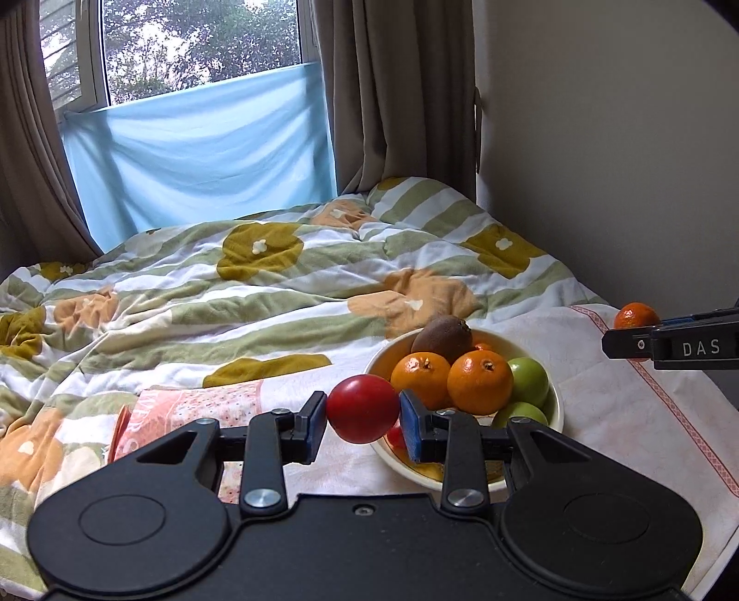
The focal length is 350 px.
the red tomato seen at (363,405), width -> ~30 millimetres.
